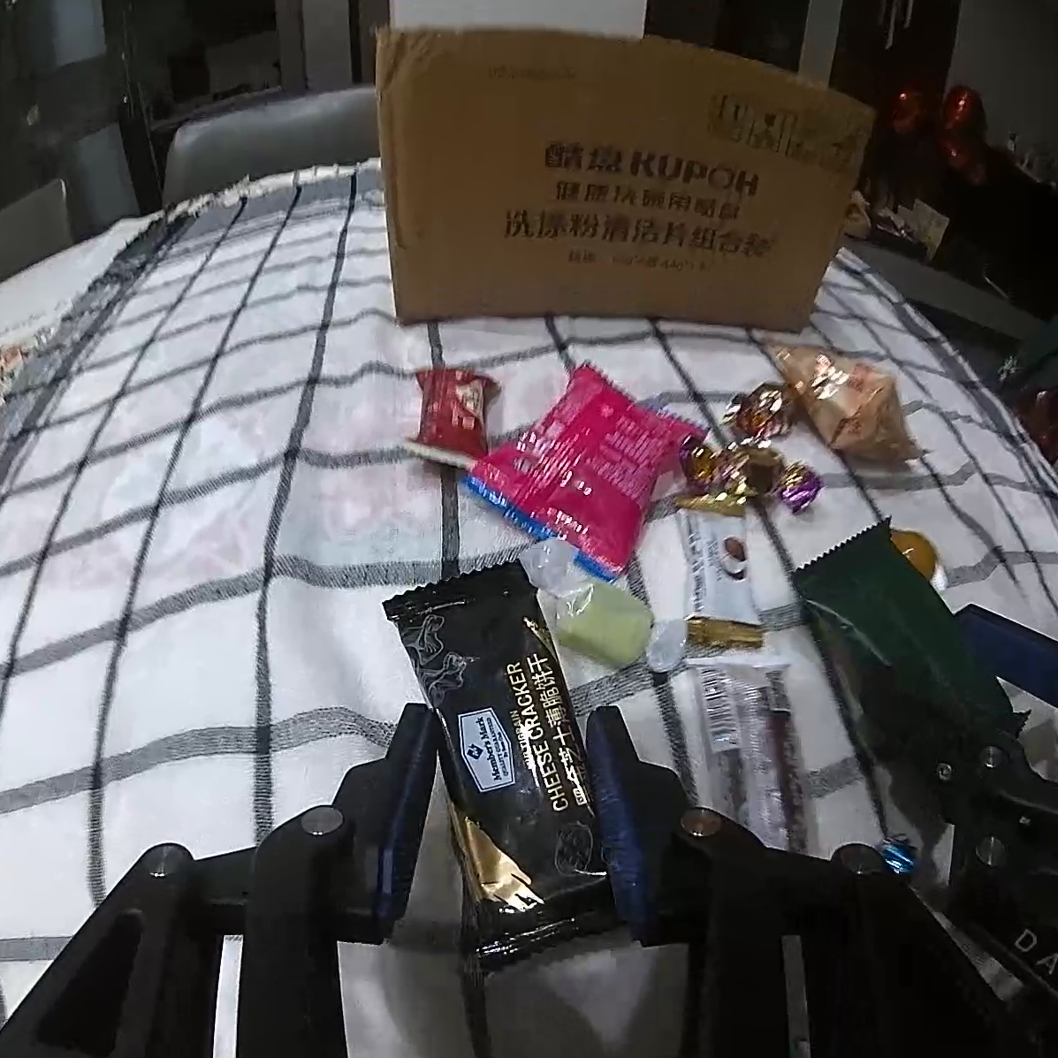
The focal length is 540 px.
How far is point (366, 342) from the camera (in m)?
0.235
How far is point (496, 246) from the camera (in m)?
0.211
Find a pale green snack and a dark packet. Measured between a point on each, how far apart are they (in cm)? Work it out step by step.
Pale green snack: at (603, 622), depth ≈ 14.6 cm
Dark packet: at (475, 635), depth ≈ 12.7 cm
Offset across the image ≈ 3.3 cm
Depth offset = 14.6 - 12.7 = 1.9 cm
Total distance = sqrt(offset across the image^2 + depth offset^2) = sqrt(3.3^2 + 1.9^2) = 3.8 cm
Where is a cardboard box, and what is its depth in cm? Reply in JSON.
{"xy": [553, 171], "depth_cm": 18.1}
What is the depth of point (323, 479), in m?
0.185
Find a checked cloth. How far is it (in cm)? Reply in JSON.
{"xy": [141, 638], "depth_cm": 14.8}
